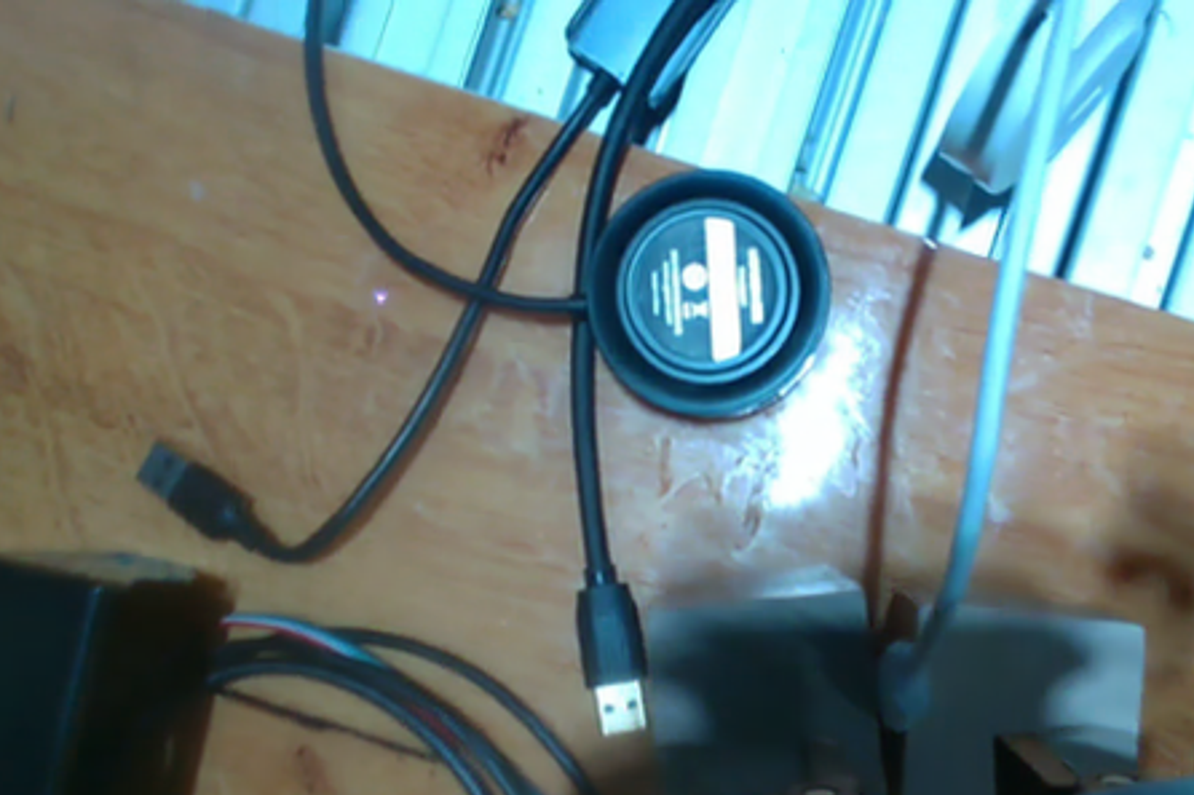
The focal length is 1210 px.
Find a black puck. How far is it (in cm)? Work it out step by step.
Location: (708, 263)
Opposite edges: (695, 416), (722, 174)
Size in pixels = sqrt((722 - 695)**2 + (416 - 174)**2) = 244 px
Real size ~ 5.9 cm
Depth = focal length * real size / size in pixels = 1210 * 5.9 / 244 = 29.3 cm
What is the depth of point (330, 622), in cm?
31.5
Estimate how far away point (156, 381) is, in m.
0.319
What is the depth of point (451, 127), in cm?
31.9
